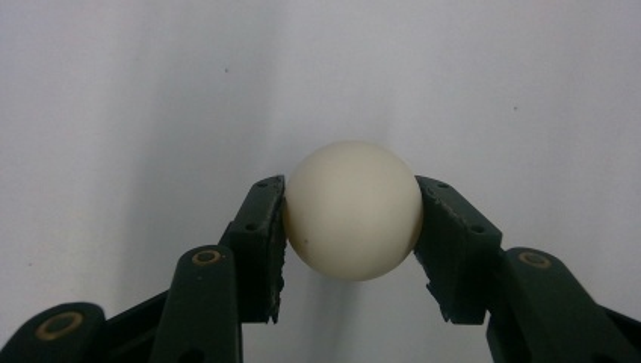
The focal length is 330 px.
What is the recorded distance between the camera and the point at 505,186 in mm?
144

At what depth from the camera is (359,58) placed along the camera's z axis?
14.5cm

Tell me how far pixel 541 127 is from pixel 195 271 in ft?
0.494

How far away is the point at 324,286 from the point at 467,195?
7.6 centimetres

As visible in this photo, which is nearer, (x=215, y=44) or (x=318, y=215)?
(x=318, y=215)

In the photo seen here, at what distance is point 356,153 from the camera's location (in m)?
0.083

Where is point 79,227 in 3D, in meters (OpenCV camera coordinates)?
(-0.114, 0.022, 0.154)

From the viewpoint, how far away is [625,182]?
14.2cm

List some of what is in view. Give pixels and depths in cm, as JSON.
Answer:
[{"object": "ball", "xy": [353, 209], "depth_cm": 7.2}]

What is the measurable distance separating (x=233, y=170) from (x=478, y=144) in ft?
0.360

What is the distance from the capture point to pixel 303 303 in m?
0.150

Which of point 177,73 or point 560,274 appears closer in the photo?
point 560,274

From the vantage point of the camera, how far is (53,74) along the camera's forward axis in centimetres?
15.2

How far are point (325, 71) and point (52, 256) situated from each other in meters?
0.155

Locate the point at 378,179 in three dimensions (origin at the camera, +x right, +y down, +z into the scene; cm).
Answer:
(1.4, -0.1, 7.7)

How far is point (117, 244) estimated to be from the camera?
15.3cm

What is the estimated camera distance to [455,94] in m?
0.144
